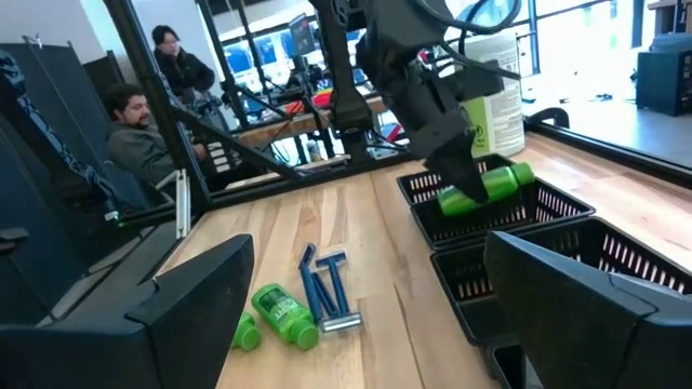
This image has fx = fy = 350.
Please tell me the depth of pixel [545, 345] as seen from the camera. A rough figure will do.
The camera is 0.08 meters from pixel [545, 345].

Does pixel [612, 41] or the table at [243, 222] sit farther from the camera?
That would be pixel [612, 41].

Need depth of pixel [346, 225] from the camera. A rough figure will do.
I'd estimate 0.55 meters.

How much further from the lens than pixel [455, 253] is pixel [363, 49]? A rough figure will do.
0.05 meters, approximately.

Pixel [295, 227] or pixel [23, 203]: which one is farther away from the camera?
Pixel [23, 203], it's more distant.

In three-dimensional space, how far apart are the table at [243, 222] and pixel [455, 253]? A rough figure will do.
My estimate is 0.46 meters.

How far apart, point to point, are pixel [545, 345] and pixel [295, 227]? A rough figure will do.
Around 0.52 meters, point to point.

